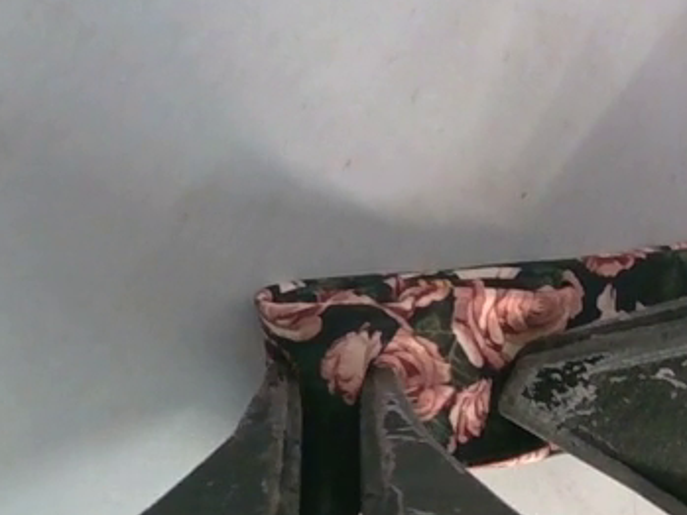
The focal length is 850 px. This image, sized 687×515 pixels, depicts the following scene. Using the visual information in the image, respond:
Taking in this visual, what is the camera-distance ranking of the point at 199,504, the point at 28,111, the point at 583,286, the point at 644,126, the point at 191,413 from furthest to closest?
the point at 644,126
the point at 583,286
the point at 191,413
the point at 28,111
the point at 199,504

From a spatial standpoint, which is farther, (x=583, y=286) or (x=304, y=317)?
(x=583, y=286)

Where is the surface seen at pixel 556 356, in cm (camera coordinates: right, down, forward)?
(3.8, 1.8, 15.1)

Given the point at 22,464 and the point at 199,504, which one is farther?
the point at 22,464

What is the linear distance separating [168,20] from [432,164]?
0.058 metres

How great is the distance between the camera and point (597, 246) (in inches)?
7.66

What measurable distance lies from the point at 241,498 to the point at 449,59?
10.4 cm

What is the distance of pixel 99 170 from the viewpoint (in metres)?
0.130

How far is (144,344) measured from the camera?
0.458 ft

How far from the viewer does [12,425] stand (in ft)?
0.428

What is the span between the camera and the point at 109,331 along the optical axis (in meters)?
0.136

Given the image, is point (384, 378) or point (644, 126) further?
point (644, 126)

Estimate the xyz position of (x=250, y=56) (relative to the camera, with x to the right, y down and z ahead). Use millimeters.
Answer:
(-15, -33, 140)

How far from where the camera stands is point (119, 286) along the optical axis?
135 millimetres

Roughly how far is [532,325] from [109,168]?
83mm

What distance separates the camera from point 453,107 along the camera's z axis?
0.540ft

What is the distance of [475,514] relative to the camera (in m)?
0.081

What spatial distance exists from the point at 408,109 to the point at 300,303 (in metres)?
0.044

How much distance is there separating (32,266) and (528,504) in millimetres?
130

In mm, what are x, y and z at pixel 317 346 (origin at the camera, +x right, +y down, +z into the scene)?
(-4, 14, 136)

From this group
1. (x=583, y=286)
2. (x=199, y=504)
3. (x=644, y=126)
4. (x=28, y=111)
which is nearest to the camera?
(x=199, y=504)

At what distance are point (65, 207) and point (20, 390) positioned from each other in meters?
0.029

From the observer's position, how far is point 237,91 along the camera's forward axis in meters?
0.140
